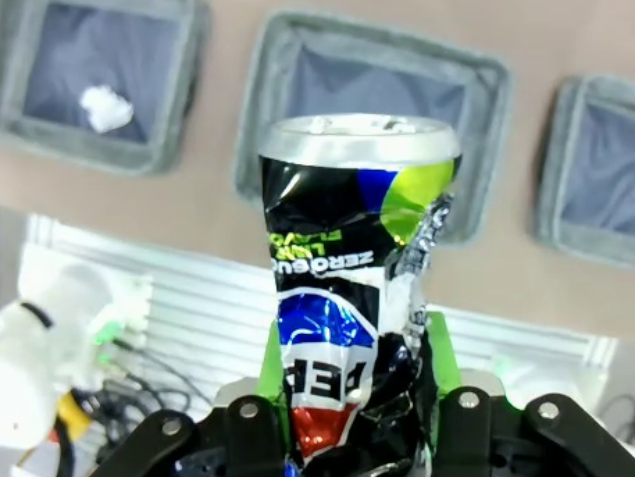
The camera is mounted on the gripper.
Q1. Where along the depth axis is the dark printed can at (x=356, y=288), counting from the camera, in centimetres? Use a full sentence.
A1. The range from the camera to the dark printed can at (x=356, y=288) is 11.0 centimetres.

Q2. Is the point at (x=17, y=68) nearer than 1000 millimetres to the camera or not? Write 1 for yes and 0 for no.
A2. 1

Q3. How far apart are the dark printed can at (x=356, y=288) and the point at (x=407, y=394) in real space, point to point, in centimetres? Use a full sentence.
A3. Taking depth into account, the dark printed can at (x=356, y=288) and the point at (x=407, y=394) are 3.3 centimetres apart.

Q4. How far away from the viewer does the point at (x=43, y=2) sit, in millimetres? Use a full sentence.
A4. In this image, the depth of the point at (x=43, y=2) is roughly 574 millimetres.

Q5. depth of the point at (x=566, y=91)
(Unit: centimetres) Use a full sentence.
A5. From the lens, the point at (x=566, y=91) is about 54.8 centimetres away.

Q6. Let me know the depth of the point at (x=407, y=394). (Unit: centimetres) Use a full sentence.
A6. Measured from the camera, the point at (x=407, y=394) is 12.2 centimetres away.

